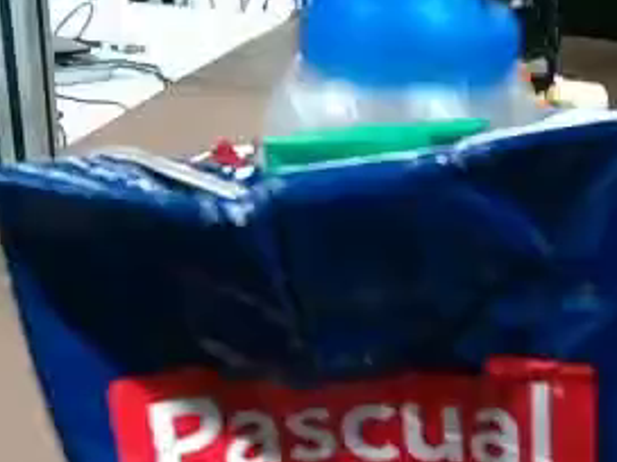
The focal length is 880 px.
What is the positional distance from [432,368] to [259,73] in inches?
50.25

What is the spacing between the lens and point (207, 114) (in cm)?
109.8

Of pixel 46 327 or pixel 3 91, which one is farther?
pixel 3 91

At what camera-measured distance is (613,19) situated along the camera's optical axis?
178.1 centimetres

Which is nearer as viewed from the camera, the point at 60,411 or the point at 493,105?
the point at 60,411

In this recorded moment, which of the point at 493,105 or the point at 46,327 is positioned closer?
the point at 46,327

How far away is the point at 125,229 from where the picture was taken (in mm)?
83

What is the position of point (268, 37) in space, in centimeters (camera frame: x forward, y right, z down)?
(160.1, -6.4, -34.2)

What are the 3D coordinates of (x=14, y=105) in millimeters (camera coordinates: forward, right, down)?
(825, -252, -110)

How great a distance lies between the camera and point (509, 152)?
7.5 centimetres

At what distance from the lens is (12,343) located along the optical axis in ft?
1.884

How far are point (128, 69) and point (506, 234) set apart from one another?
4.224 ft

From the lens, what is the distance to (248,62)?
140.1 cm

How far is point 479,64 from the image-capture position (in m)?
0.233

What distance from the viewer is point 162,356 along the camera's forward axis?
87 millimetres

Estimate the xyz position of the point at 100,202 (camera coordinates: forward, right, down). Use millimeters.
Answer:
(83, -18, -2)

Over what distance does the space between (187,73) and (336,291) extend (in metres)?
1.267

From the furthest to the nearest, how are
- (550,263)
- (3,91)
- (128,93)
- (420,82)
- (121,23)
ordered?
(121,23) → (128,93) → (3,91) → (420,82) → (550,263)

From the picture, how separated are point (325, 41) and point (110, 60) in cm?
118.6

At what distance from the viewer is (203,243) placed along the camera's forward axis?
0.267 feet

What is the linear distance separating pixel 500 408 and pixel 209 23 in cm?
171.2

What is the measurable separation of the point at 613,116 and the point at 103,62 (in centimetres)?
133.1

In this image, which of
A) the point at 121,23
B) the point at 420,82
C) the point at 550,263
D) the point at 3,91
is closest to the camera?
the point at 550,263
